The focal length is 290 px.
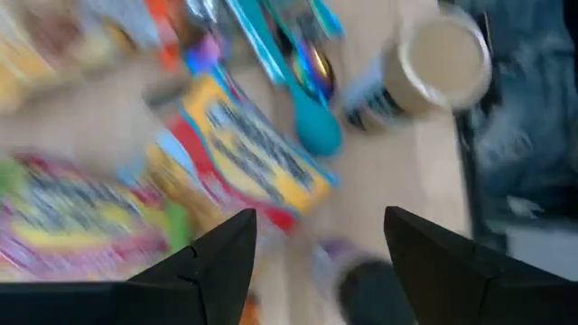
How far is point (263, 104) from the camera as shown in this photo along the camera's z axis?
0.265m

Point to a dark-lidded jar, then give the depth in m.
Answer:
[366, 293], 0.155 m

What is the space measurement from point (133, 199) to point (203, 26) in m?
0.157

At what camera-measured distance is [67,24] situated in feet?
0.697

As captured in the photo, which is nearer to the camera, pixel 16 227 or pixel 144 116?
pixel 16 227

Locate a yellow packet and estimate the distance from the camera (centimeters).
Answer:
(244, 144), 22.2 centimeters

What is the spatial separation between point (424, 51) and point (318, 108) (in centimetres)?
10.1

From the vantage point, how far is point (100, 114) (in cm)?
24.3

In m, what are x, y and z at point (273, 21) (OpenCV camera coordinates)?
(-0.017, -0.133, 0.268)

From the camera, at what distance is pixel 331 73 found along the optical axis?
270 mm

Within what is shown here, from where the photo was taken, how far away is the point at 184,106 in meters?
0.222

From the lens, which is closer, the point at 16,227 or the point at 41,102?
the point at 16,227

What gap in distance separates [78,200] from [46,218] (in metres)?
0.021

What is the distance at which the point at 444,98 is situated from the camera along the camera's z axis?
171 mm

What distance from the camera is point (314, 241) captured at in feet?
0.856

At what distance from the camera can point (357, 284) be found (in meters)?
0.157

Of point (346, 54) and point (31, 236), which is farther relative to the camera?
point (346, 54)

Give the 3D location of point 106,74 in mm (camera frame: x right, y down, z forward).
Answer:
(-158, -78, 247)

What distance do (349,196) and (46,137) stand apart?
0.260 metres
